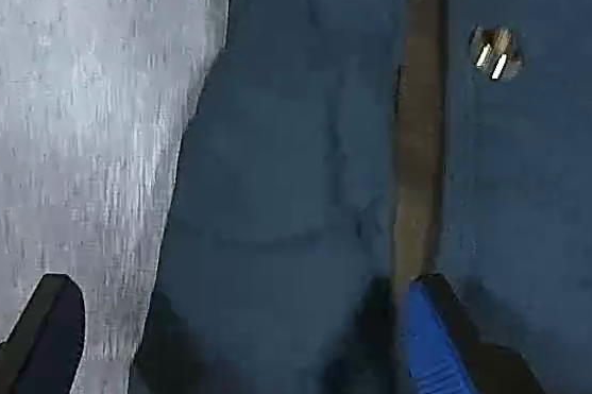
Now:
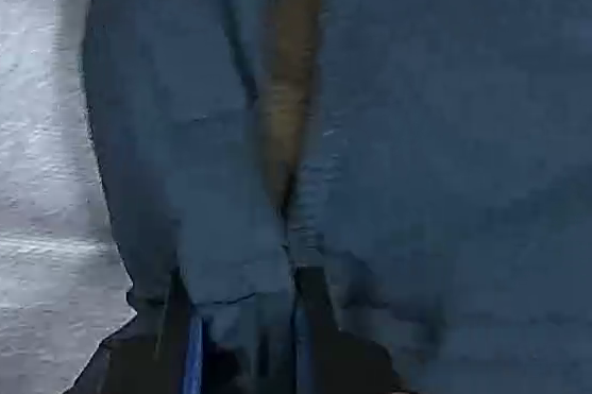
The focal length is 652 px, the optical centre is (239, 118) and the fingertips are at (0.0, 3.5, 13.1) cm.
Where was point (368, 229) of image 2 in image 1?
[508, 318]
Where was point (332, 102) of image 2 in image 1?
[462, 200]
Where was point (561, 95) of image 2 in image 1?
out of view
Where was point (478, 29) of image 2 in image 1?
out of view
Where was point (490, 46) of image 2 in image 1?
out of view
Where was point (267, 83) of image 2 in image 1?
[396, 187]
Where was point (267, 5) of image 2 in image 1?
[391, 108]
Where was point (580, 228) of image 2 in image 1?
out of view
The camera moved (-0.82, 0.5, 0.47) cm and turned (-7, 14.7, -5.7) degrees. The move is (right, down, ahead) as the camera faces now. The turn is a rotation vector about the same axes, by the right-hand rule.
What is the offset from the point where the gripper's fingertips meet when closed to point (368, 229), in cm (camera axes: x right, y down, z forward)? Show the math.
Match in image 1: (508, 318)
Lens distortion: too large to triangulate
Estimated depth ~ 13.3 cm
Right of the camera = (x - centre x) * depth / focal length = (368 - 239) * 13.3 / 652 = 2.6 cm
Down from the camera = (y - centre y) * depth / focal length = (229 - 118) * 13.3 / 652 = 2.3 cm
From the fingertips = (right, down, depth) - fingertips = (2.6, 2.3, 13.3) - (0.0, 3.5, 13.1) = (2.6, -1.2, 0.2) cm
Would the fingertips close on that exact spot? maybe
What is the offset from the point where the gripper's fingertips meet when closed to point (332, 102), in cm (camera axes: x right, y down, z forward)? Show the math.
Match in image 1: (462, 200)
Lens distortion: too large to triangulate
Estimated depth ~ 14.0 cm
Right of the camera = (x - centre x) * depth / focal length = (332 - 239) * 14.0 / 652 = 2.0 cm
Down from the camera = (y - centre y) * depth / focal length = (102 - 118) * 14.0 / 652 = -0.3 cm
From the fingertips = (right, down, depth) - fingertips = (2.0, -0.3, 14.0) - (0.0, 3.5, 13.1) = (2.0, -3.8, 0.9) cm
Would the fingertips close on that exact spot? no
